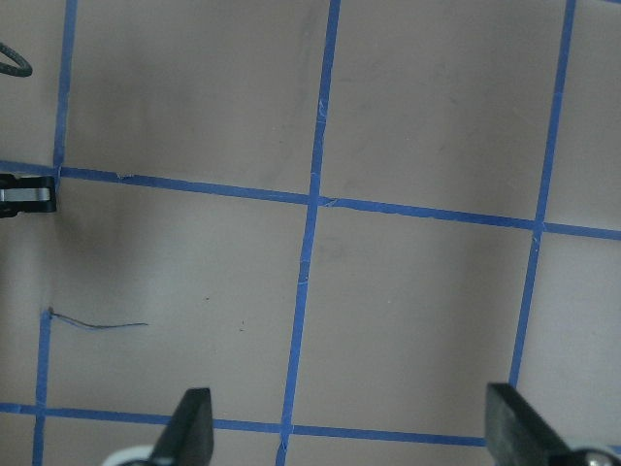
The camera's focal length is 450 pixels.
Say the depth of the point at (143,436).
[1] 462 mm [2] 998 mm

[1] 462 mm

Where along the depth axis is the point at (538,167), counting from the camera?
[1] 699 mm [2] 468 mm

[2] 468 mm

The point at (273,220): less than 700 mm from camera?
[1] No [2] Yes

[2] Yes

Can you measure the point at (594,137) to the point at (392,187)?
[1] 334 mm [2] 96 mm [3] 220 mm [4] 145 mm

[3] 220 mm

